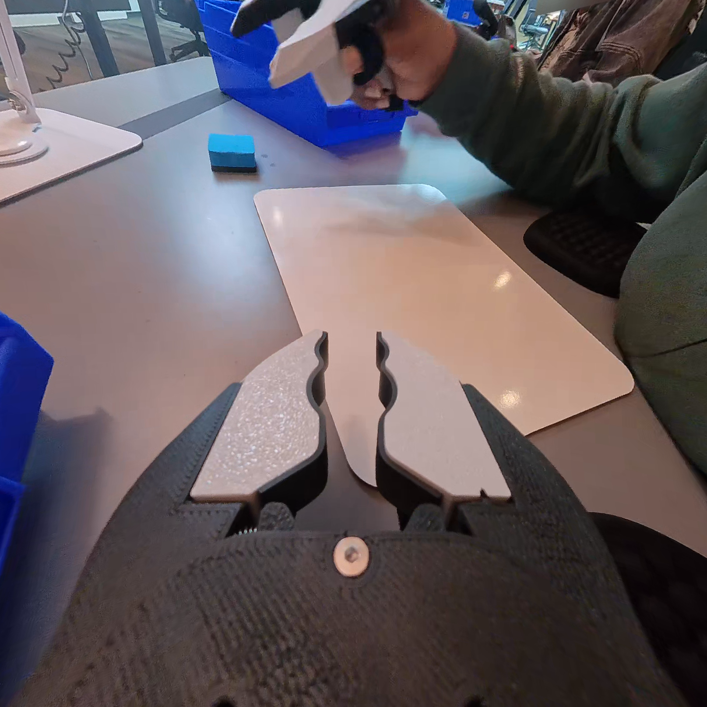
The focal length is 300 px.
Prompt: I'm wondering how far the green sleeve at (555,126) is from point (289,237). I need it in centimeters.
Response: 30.6 centimeters.

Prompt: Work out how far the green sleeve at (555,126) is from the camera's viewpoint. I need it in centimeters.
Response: 31.4 centimeters.

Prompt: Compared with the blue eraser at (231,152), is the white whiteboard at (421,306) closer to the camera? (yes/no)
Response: Yes.

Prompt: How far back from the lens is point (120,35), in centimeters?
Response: 334.9 centimeters.

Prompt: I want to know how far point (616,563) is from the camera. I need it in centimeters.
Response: 13.2 centimeters.

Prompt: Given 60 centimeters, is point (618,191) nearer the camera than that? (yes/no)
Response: Yes.

